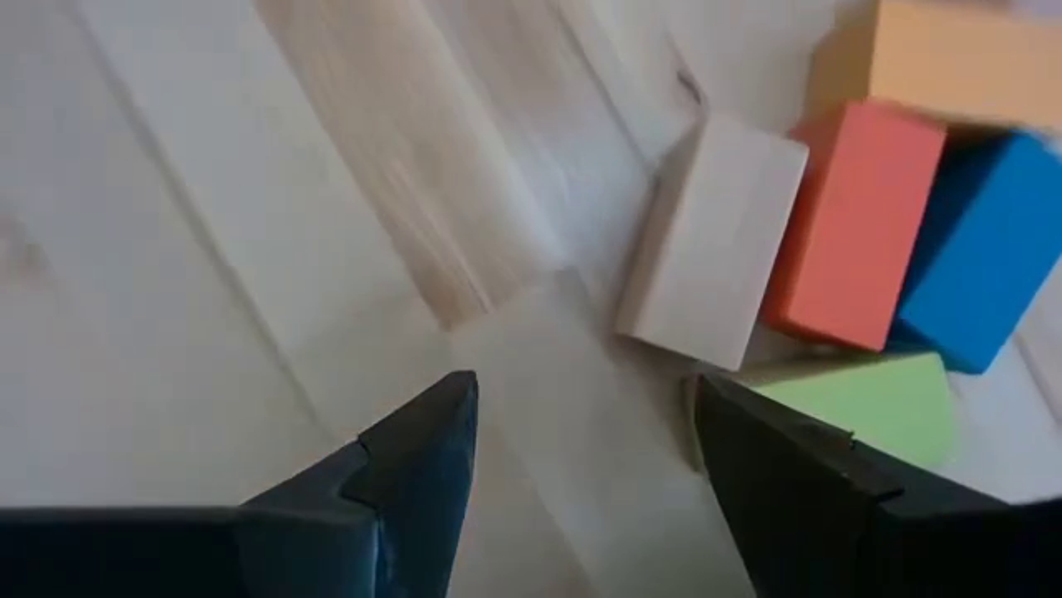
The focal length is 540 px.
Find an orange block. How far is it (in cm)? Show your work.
Position in the image: (875, 148)
Opposite edges: (825, 338), (874, 104)
Size in pixels = sqrt((874 - 825)**2 + (338 - 104)**2) = 239 px
Actual size ~ 6.2 cm
Distance from the camera = focal length * actual size / size in pixels = 540 * 6.2 / 239 = 14.0 cm
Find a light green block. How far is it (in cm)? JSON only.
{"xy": [883, 396], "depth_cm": 13.8}
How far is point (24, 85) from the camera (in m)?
0.154
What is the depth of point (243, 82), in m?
0.158
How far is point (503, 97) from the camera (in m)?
0.162
